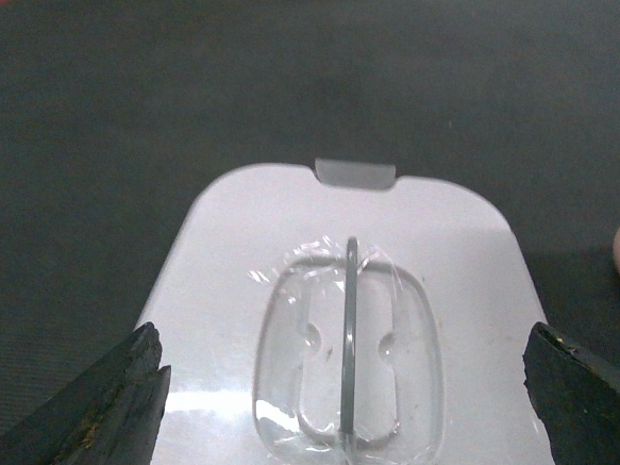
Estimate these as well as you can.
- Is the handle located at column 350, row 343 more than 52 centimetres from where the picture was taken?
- No
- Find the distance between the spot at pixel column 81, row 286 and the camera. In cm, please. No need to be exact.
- About 27 centimetres
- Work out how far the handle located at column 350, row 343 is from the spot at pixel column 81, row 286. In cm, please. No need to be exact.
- About 18 centimetres
